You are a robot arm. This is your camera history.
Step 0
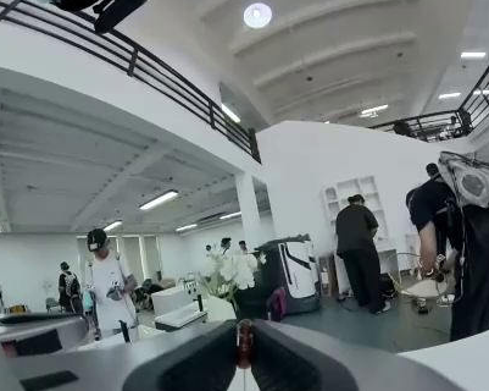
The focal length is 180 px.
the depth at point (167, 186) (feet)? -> 12.6 feet
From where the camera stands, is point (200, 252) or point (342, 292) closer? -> point (342, 292)
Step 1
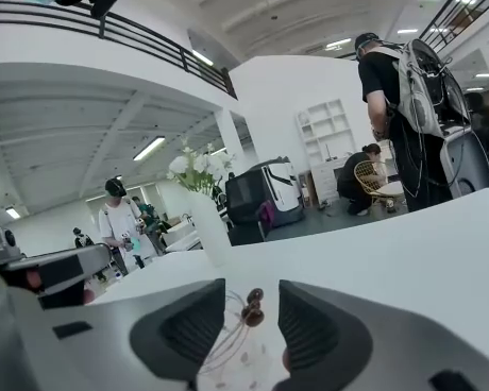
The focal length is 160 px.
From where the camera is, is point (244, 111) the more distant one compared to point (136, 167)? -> no
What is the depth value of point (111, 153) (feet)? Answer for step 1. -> 10.6 feet
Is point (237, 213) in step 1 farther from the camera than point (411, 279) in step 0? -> no
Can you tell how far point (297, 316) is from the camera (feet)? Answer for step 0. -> 7.0 feet
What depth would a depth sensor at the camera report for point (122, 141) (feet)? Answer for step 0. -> 7.3 feet
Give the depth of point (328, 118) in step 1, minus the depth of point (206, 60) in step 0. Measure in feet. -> -3.0 feet
